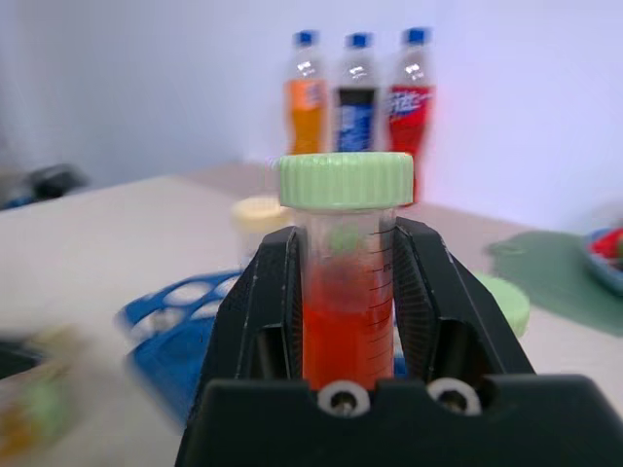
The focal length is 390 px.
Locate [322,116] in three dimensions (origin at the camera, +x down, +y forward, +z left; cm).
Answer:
(-19.7, 64.9, -2.8)

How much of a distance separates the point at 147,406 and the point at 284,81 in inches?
23.73

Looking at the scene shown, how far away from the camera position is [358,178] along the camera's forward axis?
0.082 m

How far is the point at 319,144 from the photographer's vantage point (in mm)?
675

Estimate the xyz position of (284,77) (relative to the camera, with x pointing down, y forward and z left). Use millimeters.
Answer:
(-282, 694, 39)

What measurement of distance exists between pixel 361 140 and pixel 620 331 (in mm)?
400

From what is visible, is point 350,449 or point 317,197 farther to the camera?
point 317,197

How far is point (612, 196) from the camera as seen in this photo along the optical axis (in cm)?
45.5

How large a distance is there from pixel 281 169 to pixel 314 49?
596 mm

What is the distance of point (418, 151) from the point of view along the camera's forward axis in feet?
1.865

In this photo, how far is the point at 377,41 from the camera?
56.7 centimetres

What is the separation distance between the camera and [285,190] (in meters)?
0.091

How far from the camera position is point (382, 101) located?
0.591m

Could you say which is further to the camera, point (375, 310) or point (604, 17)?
point (604, 17)

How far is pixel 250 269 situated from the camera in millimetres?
80

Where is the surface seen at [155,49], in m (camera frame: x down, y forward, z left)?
(-0.433, 0.895, 0.355)

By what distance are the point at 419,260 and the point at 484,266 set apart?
390 mm

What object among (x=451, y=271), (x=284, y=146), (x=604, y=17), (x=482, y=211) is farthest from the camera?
(x=284, y=146)

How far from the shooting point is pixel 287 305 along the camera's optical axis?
2.72 inches

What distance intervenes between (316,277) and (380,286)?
1.6 cm

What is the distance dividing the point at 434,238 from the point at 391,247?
0.041 ft

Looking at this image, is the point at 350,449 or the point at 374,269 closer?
the point at 350,449

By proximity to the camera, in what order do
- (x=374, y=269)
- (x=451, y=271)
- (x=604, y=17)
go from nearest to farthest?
(x=451, y=271), (x=374, y=269), (x=604, y=17)
